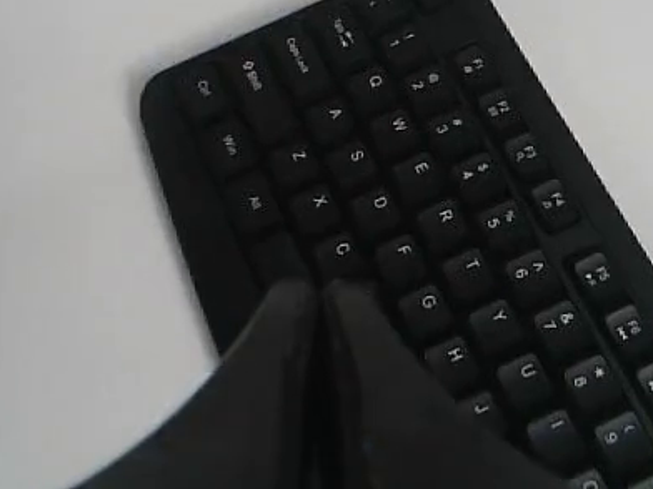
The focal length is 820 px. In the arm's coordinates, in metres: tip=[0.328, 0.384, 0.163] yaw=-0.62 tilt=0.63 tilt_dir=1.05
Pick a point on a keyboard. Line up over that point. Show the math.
Keyboard: pixel (377, 137)
Spot straight below the gripper: (334, 381)
Offset right in the picture ≈ 0.016 m
Offset up in the picture ≈ 0.085 m
Picture right, in the arm's axes = (cos(yaw), sin(yaw)) = (cos(-0.62), sin(-0.62)) = (0.814, -0.581)
Picture up, in the arm's axes = (-sin(yaw), cos(yaw)) = (0.581, 0.814)
Move = offset right * picture right + offset up * picture up = 0.016 * (0.814, -0.581) + 0.085 * (0.581, 0.814) = (0.062, 0.060) m
Target = tip + move = (0.328, 0.384) + (0.062, 0.060) = (0.390, 0.444) m
Length of the move = sqrt(0.062^2 + 0.060^2) = 0.086 m
Lined up before the move (within 0.02 m)? 0.086 >= 0.02, so no
